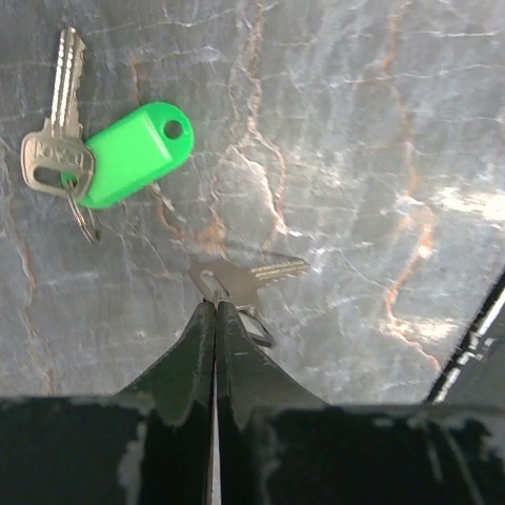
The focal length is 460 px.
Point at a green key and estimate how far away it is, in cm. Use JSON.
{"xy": [141, 147], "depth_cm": 15.0}
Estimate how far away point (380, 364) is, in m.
0.224
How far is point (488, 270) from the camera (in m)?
0.204
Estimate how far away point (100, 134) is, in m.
0.149
